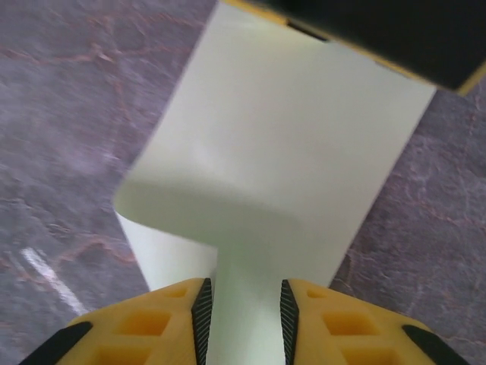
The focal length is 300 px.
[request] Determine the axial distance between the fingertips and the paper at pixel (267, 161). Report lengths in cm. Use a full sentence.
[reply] The fingertips would draw even with the paper at pixel (267, 161) after a forward move of 4.5 centimeters.
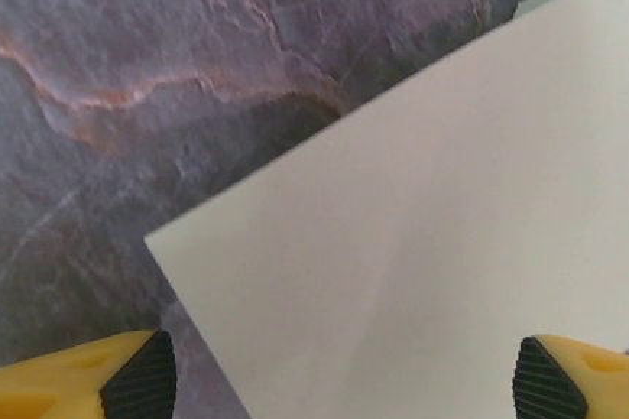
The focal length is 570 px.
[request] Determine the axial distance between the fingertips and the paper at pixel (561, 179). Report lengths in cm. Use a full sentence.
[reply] The fingertips would draw even with the paper at pixel (561, 179) after a forward move of 4.0 centimeters.
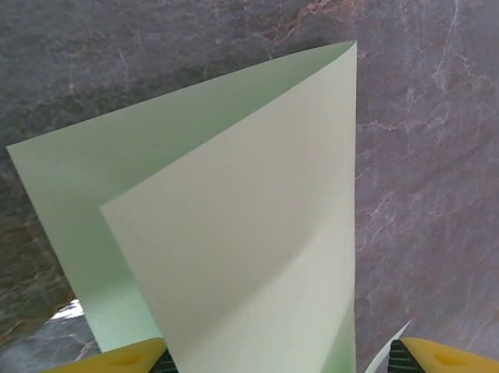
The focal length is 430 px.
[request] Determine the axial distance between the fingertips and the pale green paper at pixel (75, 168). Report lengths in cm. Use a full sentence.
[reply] The fingertips would draw even with the pale green paper at pixel (75, 168) after a forward move of 1.2 centimeters.
